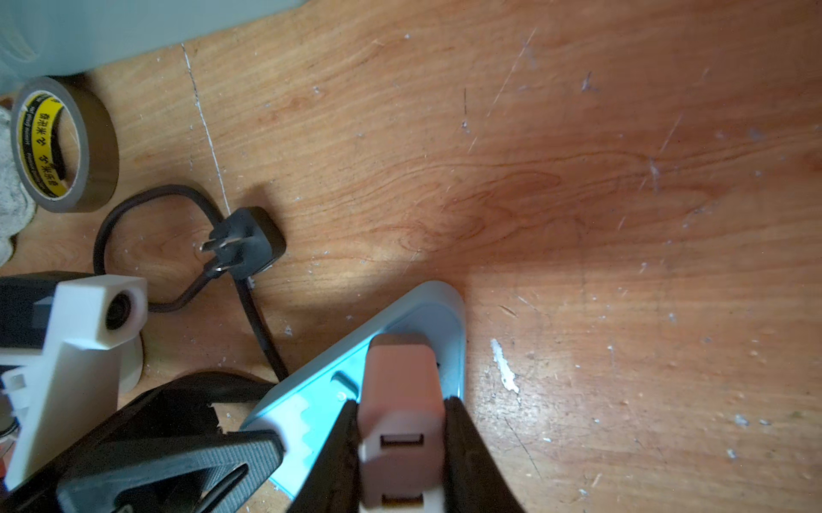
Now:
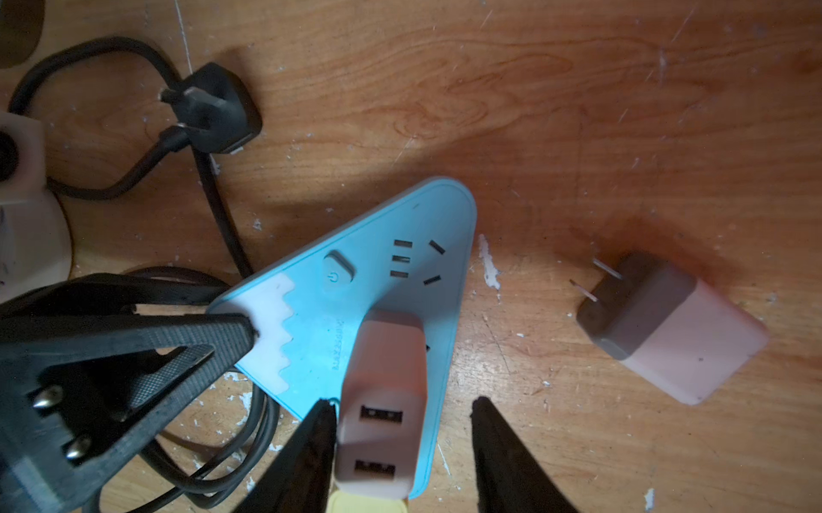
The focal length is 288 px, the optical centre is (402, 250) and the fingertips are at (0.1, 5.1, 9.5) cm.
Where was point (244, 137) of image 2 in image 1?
[271, 261]
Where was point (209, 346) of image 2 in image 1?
[244, 464]
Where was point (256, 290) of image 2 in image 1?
[280, 408]
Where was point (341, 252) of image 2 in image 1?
[345, 373]
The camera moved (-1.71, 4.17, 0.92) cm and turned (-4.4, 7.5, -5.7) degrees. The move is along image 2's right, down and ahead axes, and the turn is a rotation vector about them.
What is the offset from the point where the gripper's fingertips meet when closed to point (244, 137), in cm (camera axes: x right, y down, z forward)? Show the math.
Match in image 1: (271, 261)
Lens distortion: small, but non-square pixels can throw off triangulation
Depth: about 15.9 cm
Right of the camera: about -8.7 cm
Down from the camera: about -5.8 cm
Offset = (right, down, depth) - fingertips = (-8.7, -5.8, 15.9) - (0.1, 5.1, 9.5) = (-8.8, -10.9, 6.4) cm
Would closing now pinch that exact spot? no
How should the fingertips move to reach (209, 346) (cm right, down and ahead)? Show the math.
Match in image 1: (244, 464)
Lens distortion: small, but non-square pixels can throw off triangulation
Depth: about 12.2 cm
Right of the camera: about -8.2 cm
Down from the camera: about 3.8 cm
Offset = (right, down, depth) - fingertips = (-8.2, 3.8, 12.2) - (0.1, 5.1, 9.5) = (-8.3, -1.3, 2.7) cm
Would closing now pinch that exact spot? no
